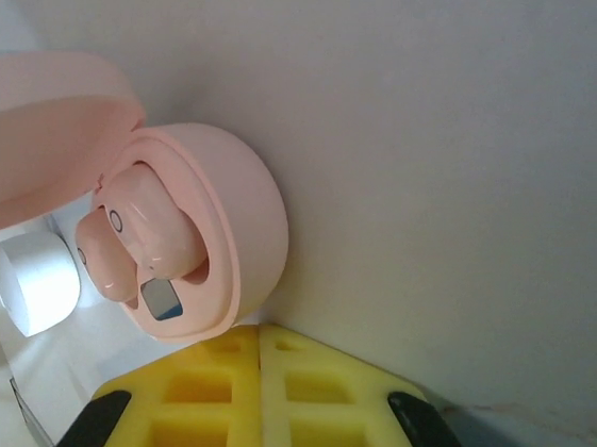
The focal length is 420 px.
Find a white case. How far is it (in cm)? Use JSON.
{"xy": [38, 286], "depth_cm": 17.2}
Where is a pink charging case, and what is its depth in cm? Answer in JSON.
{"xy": [235, 217], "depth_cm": 6.3}
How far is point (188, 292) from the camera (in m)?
0.073
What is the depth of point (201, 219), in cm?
6.4
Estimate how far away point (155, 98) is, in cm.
9.7
